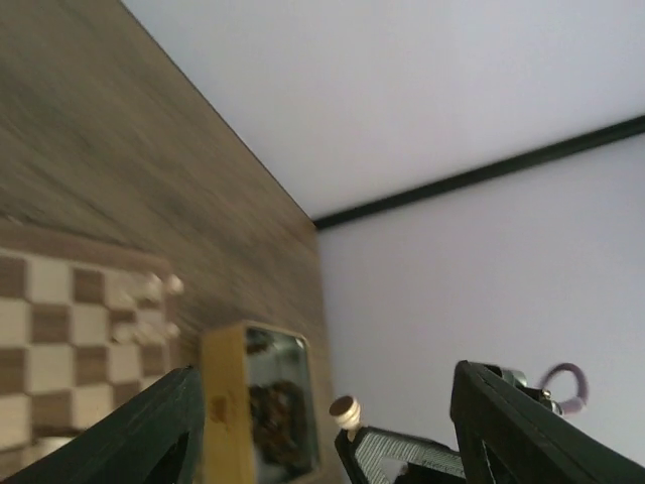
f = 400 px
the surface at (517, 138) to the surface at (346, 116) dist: 392 mm
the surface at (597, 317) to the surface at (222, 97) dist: 788 mm
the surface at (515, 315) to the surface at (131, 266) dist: 710 mm
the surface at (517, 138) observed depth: 853 mm
